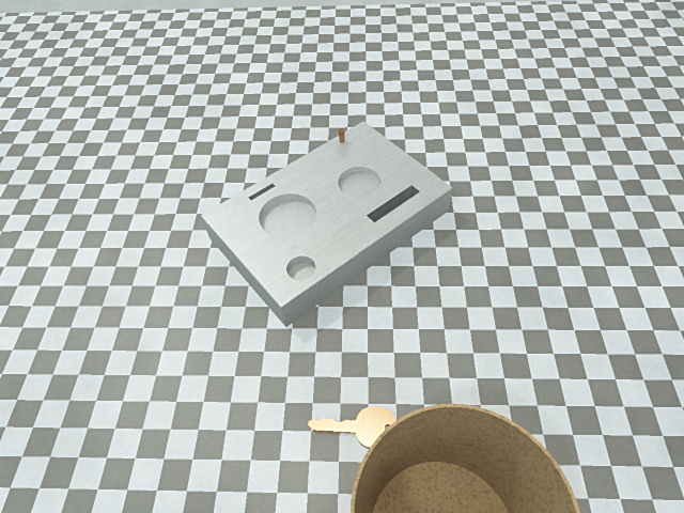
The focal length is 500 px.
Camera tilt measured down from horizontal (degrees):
54
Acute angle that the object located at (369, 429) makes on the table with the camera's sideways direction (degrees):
4
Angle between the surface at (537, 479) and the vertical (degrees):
5
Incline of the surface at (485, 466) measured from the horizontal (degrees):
83
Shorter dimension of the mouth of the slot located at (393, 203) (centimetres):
1
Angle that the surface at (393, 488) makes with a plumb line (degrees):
89
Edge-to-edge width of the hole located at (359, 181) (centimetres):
3
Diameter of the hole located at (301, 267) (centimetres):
2
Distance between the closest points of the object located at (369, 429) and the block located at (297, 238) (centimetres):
6
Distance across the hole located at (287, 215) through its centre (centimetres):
4
